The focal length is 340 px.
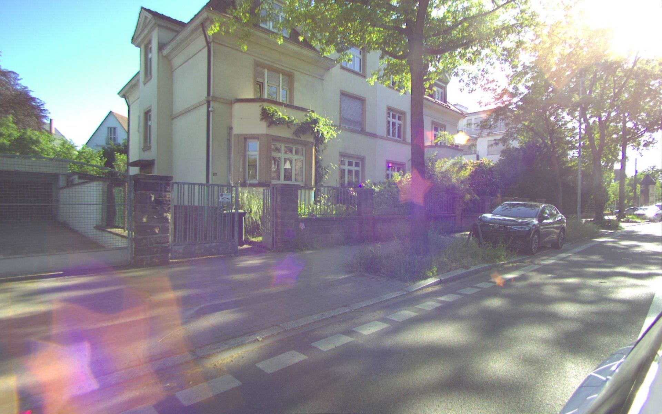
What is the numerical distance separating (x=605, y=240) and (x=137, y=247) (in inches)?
689

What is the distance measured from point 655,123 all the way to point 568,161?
6.80 m

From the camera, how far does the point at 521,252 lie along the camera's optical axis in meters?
10.8

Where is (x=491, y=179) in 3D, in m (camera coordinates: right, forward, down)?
(11.24, 23.31, -1.53)

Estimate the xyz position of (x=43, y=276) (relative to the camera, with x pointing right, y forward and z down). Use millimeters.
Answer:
(-4906, 5943, 1226)

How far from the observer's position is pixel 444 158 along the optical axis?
2089cm

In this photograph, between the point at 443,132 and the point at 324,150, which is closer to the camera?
the point at 324,150

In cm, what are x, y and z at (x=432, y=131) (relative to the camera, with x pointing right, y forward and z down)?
(739, 2397, -480)

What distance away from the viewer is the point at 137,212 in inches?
273

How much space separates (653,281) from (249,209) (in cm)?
1087

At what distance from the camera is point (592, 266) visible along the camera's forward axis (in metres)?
8.43

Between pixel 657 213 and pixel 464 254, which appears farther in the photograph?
pixel 657 213

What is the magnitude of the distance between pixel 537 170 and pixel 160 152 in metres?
26.1

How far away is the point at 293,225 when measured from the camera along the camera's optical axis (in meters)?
9.49

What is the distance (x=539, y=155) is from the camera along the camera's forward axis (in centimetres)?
2662

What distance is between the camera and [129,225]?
6856 millimetres

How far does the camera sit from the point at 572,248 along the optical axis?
12.0 m

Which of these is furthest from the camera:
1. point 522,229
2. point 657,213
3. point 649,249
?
point 657,213

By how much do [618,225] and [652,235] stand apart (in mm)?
7435

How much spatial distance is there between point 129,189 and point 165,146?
33.2 ft

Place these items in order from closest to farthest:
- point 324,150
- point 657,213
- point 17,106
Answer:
point 324,150
point 657,213
point 17,106

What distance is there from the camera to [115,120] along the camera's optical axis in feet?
174

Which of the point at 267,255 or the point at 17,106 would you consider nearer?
the point at 267,255
